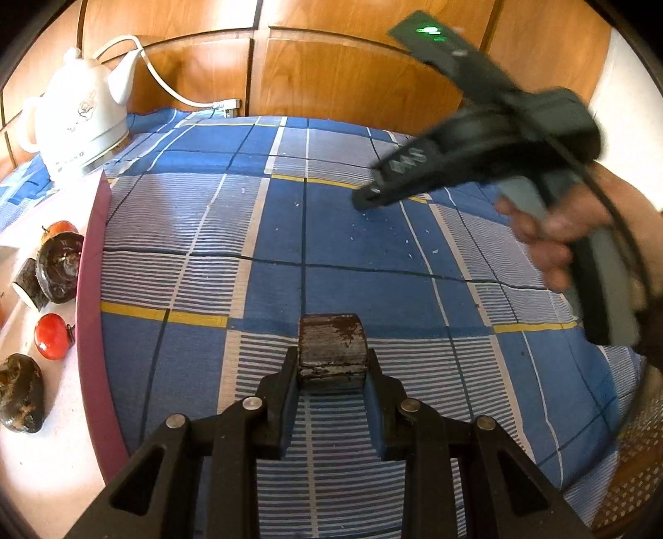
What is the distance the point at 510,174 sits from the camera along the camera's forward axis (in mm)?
78

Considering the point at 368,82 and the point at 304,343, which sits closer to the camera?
the point at 304,343

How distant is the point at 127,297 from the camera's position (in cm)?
11.9

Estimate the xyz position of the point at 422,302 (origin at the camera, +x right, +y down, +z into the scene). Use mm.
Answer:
(63, 9, 165)

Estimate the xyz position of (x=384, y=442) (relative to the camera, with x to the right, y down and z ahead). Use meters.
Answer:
(0.016, 0.043, 0.062)

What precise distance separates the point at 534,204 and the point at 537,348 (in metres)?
0.14

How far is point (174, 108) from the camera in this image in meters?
0.31

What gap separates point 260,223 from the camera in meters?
0.18

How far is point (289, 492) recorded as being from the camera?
8.2 centimetres

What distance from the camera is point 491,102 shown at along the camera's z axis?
6.6cm

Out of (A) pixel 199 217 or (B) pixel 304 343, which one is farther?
(A) pixel 199 217

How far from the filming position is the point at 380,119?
1.264ft

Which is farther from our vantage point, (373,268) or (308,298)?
(373,268)

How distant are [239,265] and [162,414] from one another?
0.324 feet

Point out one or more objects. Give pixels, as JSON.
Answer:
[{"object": "dark round fruit", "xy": [60, 265]}, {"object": "small red fruit", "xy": [53, 342]}, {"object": "pink-rimmed white tray", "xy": [89, 290]}, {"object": "white electric kettle", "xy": [73, 129]}]

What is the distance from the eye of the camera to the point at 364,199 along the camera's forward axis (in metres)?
0.19

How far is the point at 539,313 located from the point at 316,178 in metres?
0.26

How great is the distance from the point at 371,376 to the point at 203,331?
88mm
